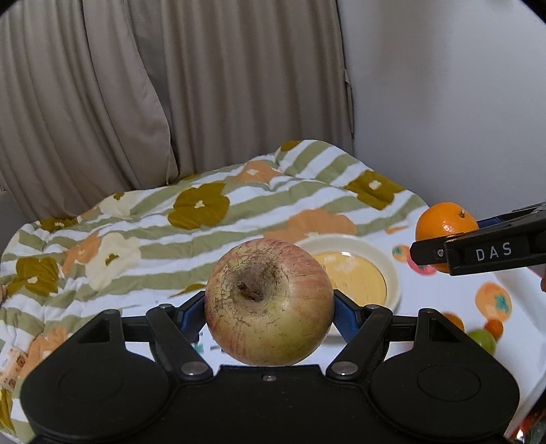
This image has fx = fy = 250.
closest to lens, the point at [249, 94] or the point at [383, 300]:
the point at [383, 300]
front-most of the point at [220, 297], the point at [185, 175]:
the point at [220, 297]
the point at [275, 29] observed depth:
38.9 in
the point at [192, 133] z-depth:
47.2 in
